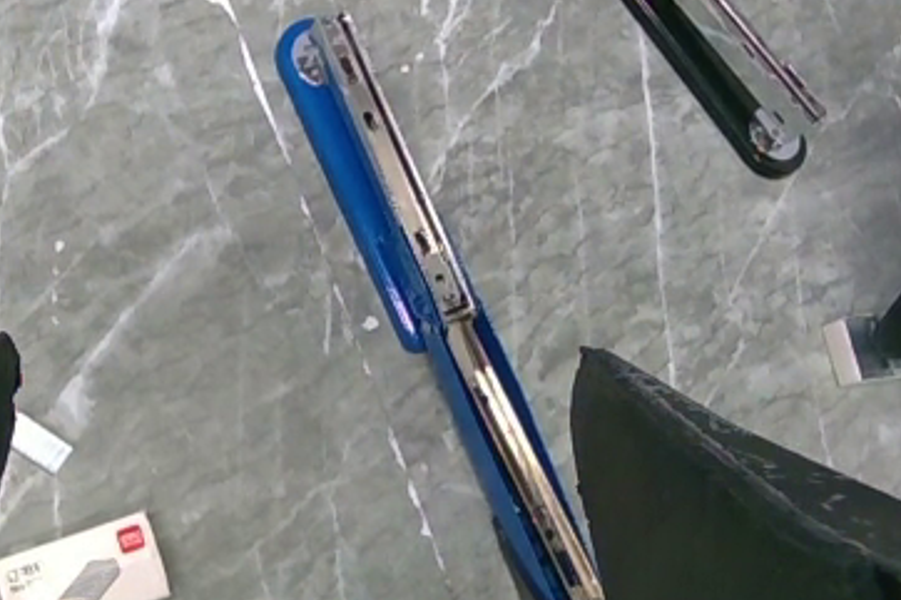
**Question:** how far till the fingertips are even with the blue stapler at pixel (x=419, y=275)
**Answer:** It's 0.158m.

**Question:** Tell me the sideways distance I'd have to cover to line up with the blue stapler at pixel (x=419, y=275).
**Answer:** About 0.039m right.

